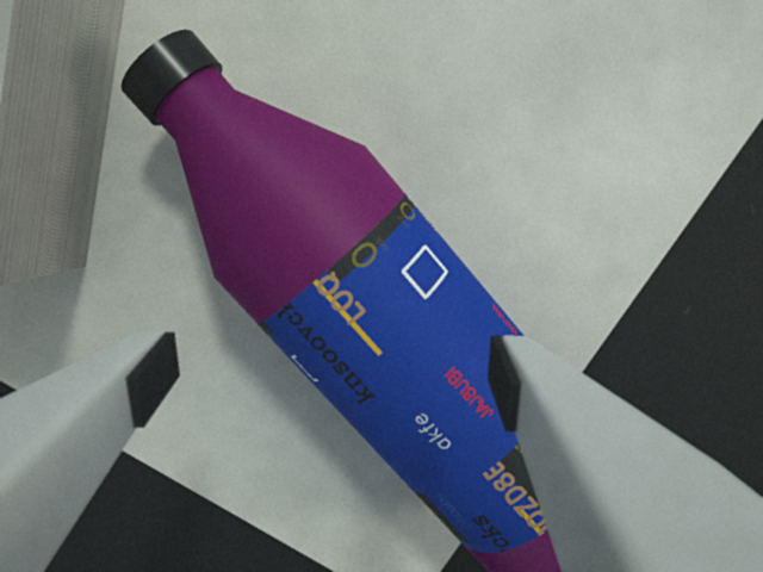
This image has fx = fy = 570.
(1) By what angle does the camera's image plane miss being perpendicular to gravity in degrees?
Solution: 9
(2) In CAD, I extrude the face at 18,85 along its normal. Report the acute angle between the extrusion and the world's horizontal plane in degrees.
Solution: 0
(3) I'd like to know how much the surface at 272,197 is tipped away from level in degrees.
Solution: 27
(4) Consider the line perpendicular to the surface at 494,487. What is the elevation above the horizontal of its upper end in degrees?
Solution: 77
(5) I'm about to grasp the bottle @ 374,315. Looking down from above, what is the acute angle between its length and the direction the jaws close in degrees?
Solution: 49
